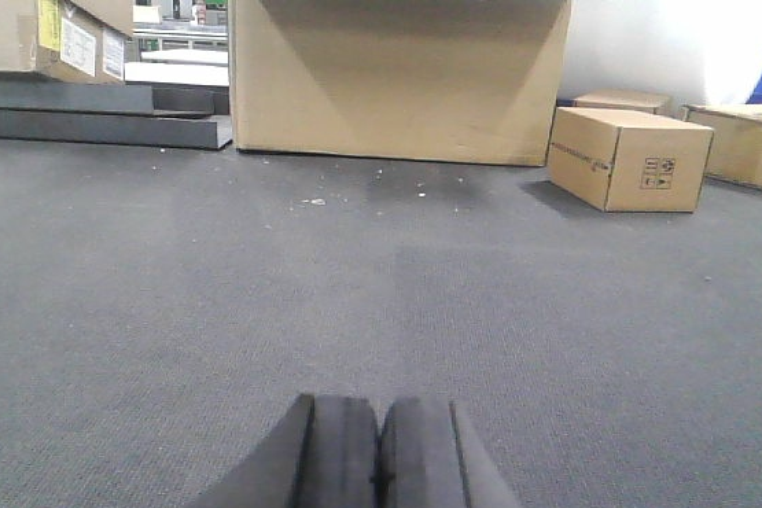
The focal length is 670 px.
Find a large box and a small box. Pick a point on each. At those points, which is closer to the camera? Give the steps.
Large box: at (396, 76), depth: about 90.9 cm
Small box: at (629, 158), depth: about 73.8 cm
Depths: 73.8 < 90.9
Closer to the camera: small box
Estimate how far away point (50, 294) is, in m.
0.49
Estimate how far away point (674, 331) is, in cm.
48.7
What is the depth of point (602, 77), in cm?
108.8
